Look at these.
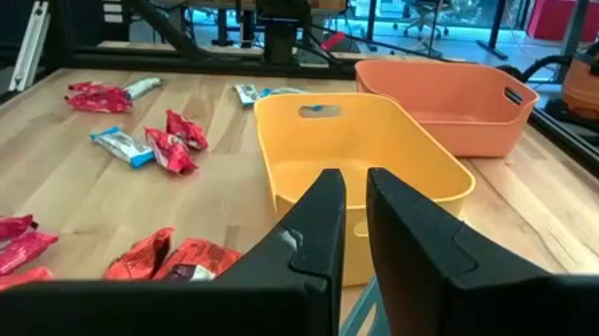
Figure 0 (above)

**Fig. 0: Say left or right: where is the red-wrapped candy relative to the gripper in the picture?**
left

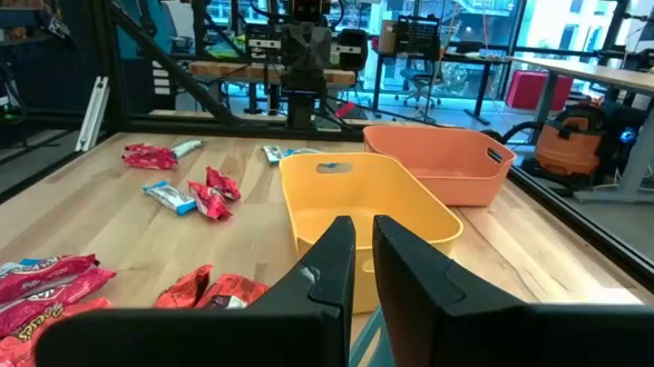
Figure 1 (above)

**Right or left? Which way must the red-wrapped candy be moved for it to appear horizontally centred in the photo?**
right

